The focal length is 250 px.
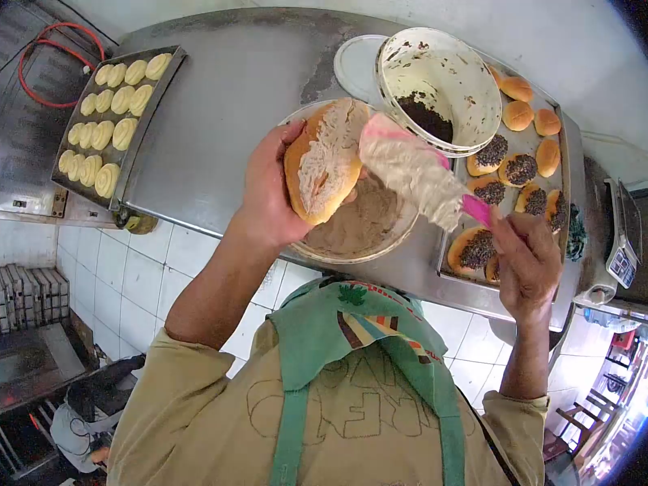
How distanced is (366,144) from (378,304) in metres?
0.231

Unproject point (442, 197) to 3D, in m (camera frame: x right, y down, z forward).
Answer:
(0.103, -0.038, 0.196)

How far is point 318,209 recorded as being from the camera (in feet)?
0.743

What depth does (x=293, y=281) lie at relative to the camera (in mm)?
1395

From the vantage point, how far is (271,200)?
0.744 feet

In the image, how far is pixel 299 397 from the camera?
0.191 m

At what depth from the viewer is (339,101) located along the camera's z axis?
21.9cm

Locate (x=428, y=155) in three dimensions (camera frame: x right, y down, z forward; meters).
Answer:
(0.093, -0.076, 0.196)

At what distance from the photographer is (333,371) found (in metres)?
0.234

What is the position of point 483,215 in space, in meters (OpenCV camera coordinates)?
(0.148, -0.025, 0.196)

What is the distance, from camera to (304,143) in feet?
0.693

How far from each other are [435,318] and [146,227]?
1.867m

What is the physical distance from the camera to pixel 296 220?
244mm

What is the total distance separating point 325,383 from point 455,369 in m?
1.591

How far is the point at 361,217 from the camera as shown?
411 mm
